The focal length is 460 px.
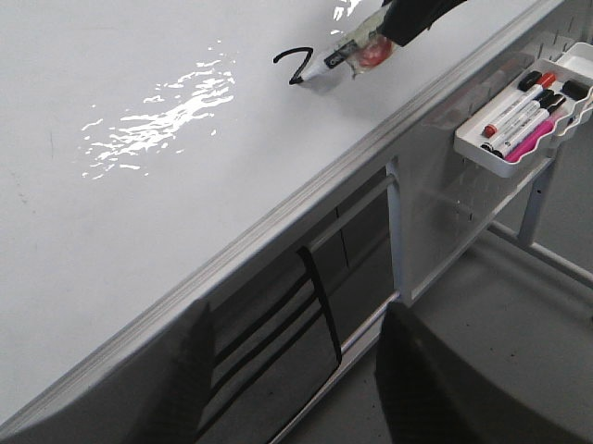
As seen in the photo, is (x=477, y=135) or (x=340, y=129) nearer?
(x=340, y=129)

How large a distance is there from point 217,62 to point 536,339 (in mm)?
1041

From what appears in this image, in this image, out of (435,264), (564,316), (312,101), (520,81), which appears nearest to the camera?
(312,101)

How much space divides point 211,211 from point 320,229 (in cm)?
15.6

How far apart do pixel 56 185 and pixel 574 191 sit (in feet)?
4.501

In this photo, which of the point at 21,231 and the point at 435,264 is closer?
the point at 21,231

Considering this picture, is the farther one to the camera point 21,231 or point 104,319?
point 104,319

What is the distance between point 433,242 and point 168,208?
48.0 cm

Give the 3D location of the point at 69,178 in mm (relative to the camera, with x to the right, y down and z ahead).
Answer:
(-143, -16, 291)

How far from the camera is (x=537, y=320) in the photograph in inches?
42.97

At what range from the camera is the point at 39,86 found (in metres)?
0.281

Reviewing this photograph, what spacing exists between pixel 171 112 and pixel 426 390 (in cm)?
27.8

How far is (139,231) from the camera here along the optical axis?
31.2 centimetres

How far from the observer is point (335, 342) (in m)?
0.604

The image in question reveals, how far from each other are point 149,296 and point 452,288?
1016mm

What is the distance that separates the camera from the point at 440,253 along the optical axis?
74.2 centimetres

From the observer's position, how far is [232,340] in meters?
0.441

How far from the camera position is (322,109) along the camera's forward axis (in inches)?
14.52

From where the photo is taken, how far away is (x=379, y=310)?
0.699 m

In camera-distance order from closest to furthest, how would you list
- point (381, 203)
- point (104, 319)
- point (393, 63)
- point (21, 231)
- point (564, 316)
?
point (21, 231)
point (104, 319)
point (393, 63)
point (381, 203)
point (564, 316)

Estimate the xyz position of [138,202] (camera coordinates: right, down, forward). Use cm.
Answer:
(-10.7, -0.1, 31.1)

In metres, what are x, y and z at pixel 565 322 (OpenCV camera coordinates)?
(0.626, 0.277, 1.076)

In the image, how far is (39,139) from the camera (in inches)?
11.09
